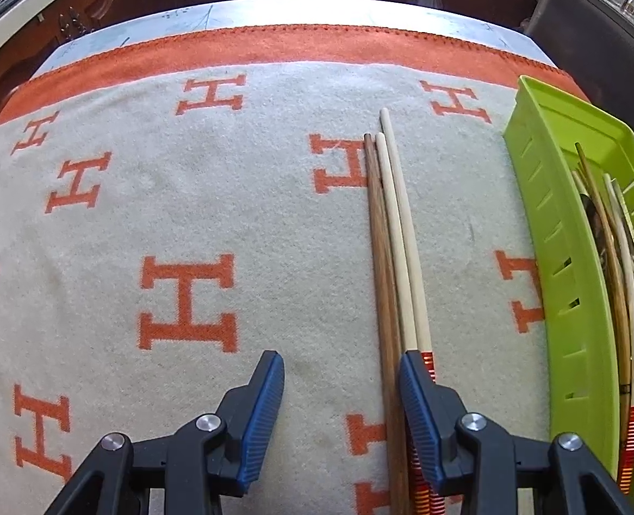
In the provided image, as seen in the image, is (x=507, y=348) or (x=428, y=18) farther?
(x=428, y=18)

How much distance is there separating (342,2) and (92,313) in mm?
386

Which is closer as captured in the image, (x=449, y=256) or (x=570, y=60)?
(x=449, y=256)

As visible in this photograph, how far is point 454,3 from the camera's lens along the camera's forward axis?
68.7cm

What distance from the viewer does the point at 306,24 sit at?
0.841 feet

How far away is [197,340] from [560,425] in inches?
6.55

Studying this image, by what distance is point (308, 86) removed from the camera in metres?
0.208

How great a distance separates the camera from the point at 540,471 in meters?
0.056

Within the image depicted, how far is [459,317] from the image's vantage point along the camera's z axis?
139 millimetres

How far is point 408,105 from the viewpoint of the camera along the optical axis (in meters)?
0.204

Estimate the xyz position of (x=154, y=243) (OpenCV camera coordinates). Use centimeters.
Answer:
(-8.0, -0.8, 15.1)

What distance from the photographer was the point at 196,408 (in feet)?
0.389

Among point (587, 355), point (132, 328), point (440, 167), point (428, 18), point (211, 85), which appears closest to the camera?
point (587, 355)

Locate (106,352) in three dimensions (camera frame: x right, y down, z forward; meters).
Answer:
(-0.097, 0.042, 0.126)

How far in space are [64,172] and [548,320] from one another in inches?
11.93

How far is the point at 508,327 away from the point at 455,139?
123mm

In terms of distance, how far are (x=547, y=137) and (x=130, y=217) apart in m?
0.226

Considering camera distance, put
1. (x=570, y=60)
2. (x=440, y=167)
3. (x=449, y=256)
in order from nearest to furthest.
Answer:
(x=449, y=256) < (x=440, y=167) < (x=570, y=60)

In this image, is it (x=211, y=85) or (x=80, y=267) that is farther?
(x=211, y=85)

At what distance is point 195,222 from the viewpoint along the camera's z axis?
157 mm

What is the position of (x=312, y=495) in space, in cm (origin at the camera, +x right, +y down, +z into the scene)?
(-0.3, 9.1, 10.5)

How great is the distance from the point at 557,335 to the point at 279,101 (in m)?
0.209

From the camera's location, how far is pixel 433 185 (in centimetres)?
17.2
